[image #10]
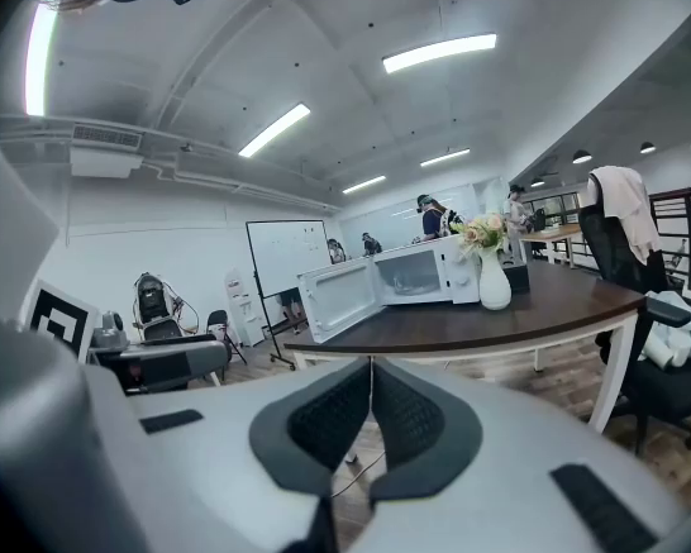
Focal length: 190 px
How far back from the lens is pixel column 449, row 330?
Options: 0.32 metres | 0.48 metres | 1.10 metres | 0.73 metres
0.48 metres
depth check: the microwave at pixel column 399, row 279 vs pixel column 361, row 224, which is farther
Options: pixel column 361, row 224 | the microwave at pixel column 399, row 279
pixel column 361, row 224
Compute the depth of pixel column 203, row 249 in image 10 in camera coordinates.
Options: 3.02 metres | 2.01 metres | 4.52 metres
3.02 metres
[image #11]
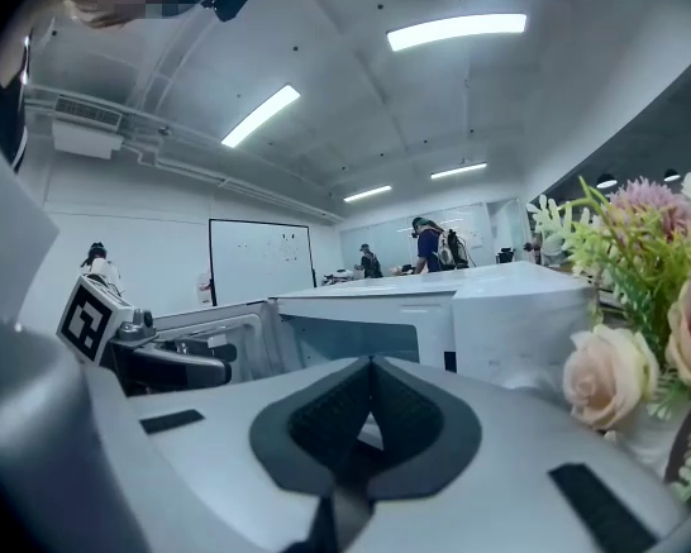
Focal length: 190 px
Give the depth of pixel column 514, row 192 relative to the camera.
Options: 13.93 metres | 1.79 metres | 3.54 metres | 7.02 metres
3.54 metres
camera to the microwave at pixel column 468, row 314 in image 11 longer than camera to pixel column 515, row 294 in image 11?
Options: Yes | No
Yes
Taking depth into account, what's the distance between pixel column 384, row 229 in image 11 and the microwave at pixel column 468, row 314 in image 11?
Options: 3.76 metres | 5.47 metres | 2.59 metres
5.47 metres
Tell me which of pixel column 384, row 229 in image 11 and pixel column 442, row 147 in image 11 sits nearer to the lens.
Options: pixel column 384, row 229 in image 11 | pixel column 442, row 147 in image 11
pixel column 442, row 147 in image 11
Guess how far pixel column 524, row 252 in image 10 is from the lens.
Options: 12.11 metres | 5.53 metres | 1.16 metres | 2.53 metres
2.53 metres
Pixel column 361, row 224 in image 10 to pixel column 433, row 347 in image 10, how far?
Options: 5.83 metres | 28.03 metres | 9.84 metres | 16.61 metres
5.83 metres
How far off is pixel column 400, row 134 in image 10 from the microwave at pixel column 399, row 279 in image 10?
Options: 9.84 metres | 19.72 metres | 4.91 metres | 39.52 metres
4.91 metres
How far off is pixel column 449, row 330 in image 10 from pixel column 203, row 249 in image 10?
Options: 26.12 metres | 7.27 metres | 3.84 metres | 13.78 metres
3.84 metres
